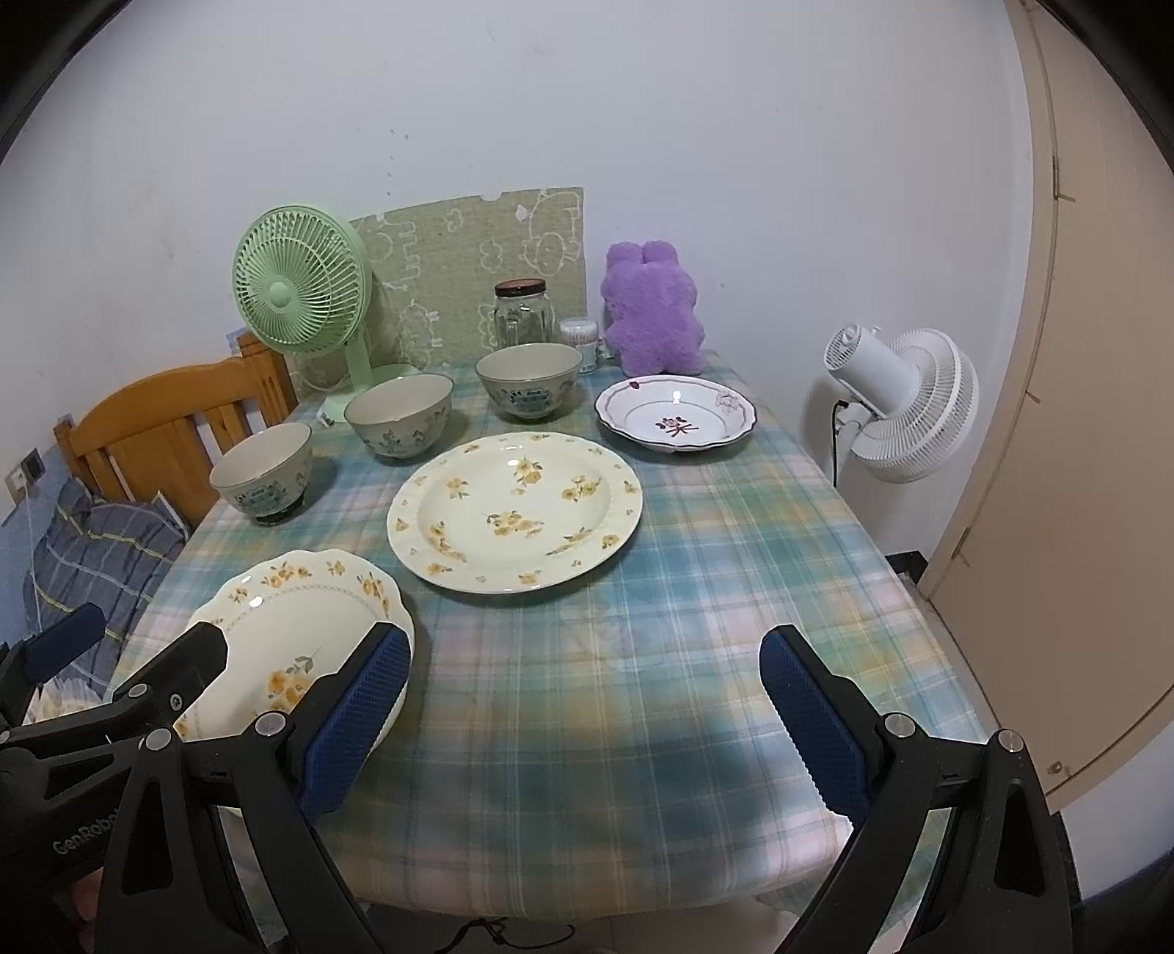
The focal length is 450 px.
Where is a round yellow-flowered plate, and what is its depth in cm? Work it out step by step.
Pixel: (513, 509)
Endpoints: (387, 537), (641, 488)
Span in pixels = sqrt((641 - 387)^2 + (537 - 488)^2) = 259 px
True span ≈ 20.6 cm
Depth = focal length * true span / span in pixels = 450 * 20.6 / 259 = 35.8 cm
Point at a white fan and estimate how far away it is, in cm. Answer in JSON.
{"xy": [902, 400], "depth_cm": 59.0}
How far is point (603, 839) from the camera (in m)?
0.18
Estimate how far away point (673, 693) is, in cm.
25.4
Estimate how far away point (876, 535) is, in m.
1.10
